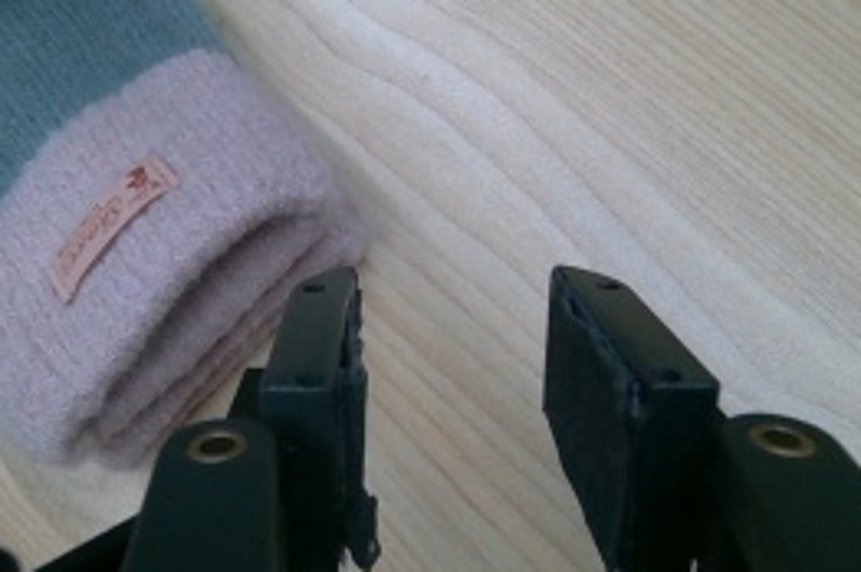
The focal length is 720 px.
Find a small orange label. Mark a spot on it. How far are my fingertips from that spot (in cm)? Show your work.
Where the fingertips would meet: pixel (449, 317), depth ≈ 11.2 cm
Small orange label: pixel (149, 179), depth ≈ 13.7 cm
Forward = object depth − fingertip depth = 13.7 − 11.2 = 2.5 cm
Right of the fingertips ≈ -5.5 cm
Down from the fingertips ≈ -2.5 cm
Distance = √(forward² + right² + down²) = √(2.5² + (-5.5)² + (-2.5)²) = 6.5 cm
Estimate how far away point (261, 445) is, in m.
0.07
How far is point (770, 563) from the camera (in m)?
0.06
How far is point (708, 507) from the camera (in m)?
0.07
